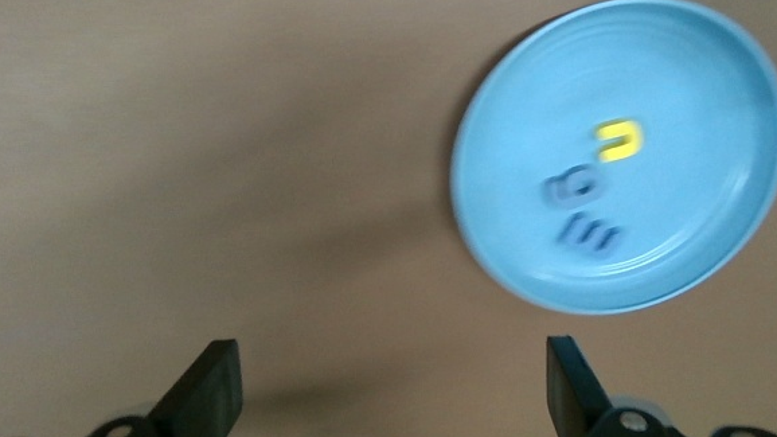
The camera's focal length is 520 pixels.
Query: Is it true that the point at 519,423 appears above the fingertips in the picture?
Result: No.
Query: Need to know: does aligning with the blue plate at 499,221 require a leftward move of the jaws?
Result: No.
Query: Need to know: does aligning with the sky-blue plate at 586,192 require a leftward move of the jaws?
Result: No.
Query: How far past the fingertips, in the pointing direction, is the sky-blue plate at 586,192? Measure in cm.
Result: 17 centimeters.
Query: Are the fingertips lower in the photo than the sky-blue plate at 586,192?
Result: Yes.
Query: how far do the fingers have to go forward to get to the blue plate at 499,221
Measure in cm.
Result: 16 centimeters.
